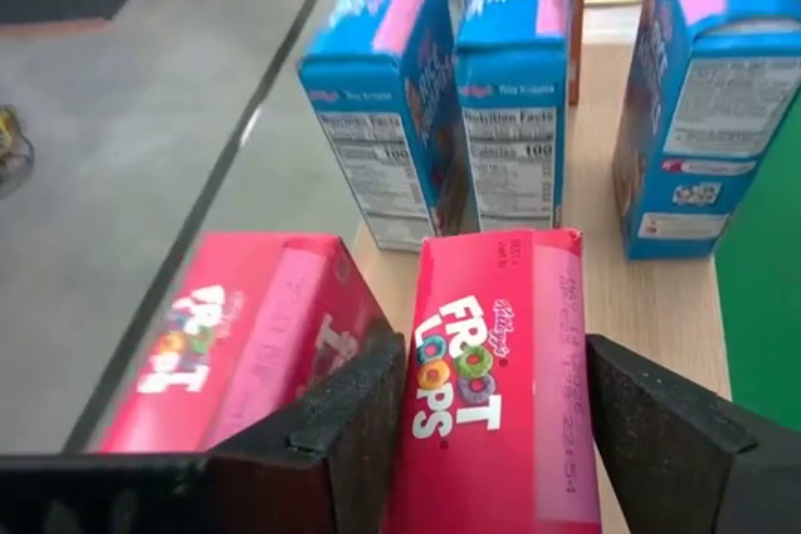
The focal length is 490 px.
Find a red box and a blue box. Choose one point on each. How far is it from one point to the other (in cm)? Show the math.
Red box: at (275, 309), depth ≈ 11.9 cm
Blue box: at (513, 27), depth ≈ 16.5 cm
Offset across the image ≈ 11.4 cm
Depth offset = 16.5 - 11.9 = 4.6 cm
Total distance = sqrt(offset across the image^2 + depth offset^2) = sqrt(11.4^2 + 4.6^2) = 12.3 cm
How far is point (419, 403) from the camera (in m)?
0.092
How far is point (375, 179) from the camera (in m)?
0.221
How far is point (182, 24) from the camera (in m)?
2.463
